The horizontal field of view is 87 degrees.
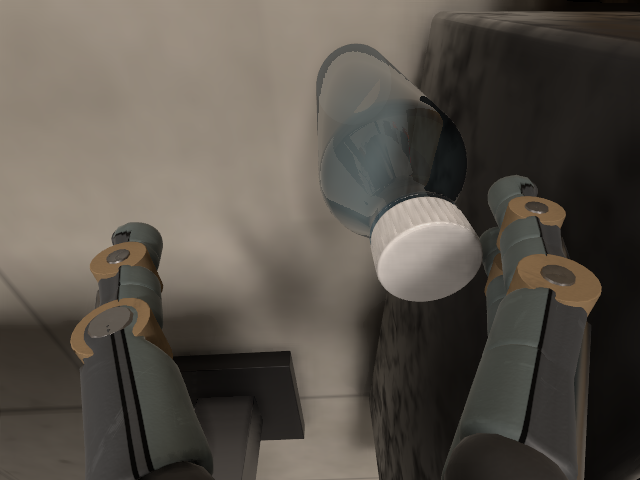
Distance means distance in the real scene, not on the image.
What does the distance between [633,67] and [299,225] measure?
33.2 cm

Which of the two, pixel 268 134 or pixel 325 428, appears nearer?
pixel 268 134

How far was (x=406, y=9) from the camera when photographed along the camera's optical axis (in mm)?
284

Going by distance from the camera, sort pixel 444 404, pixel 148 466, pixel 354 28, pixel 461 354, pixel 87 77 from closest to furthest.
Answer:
pixel 148 466 < pixel 461 354 < pixel 444 404 < pixel 354 28 < pixel 87 77

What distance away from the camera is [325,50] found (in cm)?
30.1

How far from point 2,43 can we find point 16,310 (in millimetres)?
379

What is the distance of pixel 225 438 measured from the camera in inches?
20.74

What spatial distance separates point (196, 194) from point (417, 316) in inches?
10.76

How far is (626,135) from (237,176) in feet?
1.075

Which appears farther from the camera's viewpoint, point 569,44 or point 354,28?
point 354,28

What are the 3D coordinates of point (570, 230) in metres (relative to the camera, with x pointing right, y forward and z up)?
(0.096, 0.130, 0.004)

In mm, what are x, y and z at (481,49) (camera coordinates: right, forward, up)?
(95, 199, 112)

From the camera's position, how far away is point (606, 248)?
113 mm

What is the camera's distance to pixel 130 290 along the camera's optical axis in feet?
0.285

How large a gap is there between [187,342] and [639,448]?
547 millimetres

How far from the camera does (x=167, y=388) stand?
65 mm

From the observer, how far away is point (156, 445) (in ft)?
0.179

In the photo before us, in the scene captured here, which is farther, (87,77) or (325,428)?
(325,428)

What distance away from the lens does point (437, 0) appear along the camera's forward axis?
0.919 ft

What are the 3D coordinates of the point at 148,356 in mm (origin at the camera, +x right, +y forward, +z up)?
(-36, 70, -24)

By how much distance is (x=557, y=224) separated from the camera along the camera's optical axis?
0.282 ft

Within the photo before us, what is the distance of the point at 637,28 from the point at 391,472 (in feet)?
1.643

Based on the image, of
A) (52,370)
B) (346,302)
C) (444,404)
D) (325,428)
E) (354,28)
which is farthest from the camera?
(325,428)
